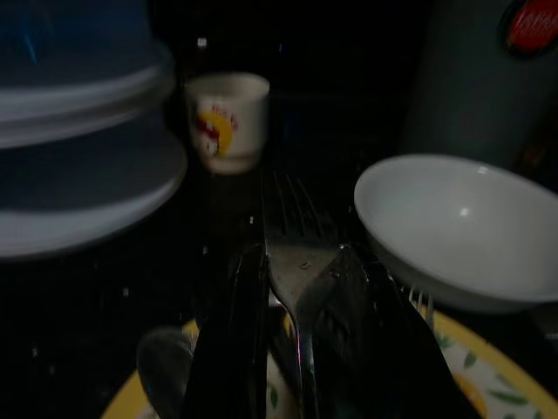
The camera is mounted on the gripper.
* **the fork at pixel [291, 288] distance from viewpoint (centimeters):** 9
* **the spot at [445, 283] distance from viewpoint (centimeters):** 19
* **the spot at [526, 191] distance from viewpoint (centimeters):** 27
* **the spot at [475, 27] distance from viewpoint (centimeters):** 27
* **the spot at [159, 195] distance from viewpoint (centimeters):** 29
* **the spot at [17, 223] distance from viewpoint (centimeters):** 26
